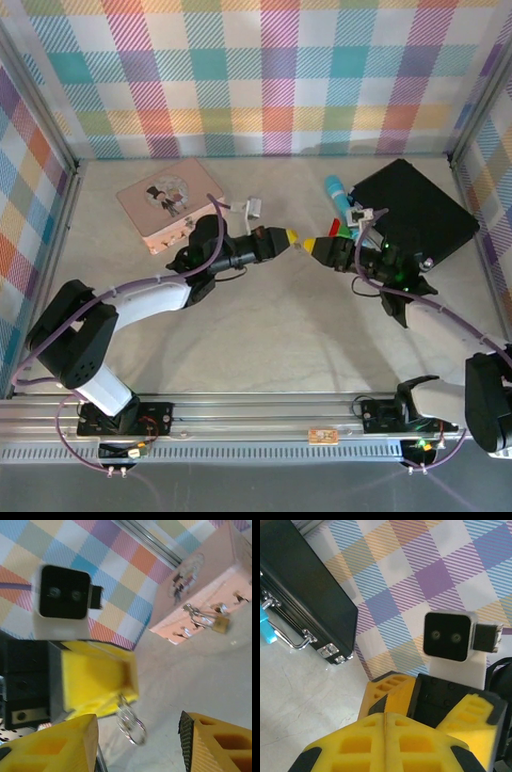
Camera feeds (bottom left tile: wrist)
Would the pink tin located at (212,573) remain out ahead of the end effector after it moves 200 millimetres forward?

Yes.

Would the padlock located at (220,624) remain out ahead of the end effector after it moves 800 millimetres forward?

No.

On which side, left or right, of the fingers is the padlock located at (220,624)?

Right for the padlock located at (220,624).

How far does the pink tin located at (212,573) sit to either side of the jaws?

I'd say 5.5 inches right.

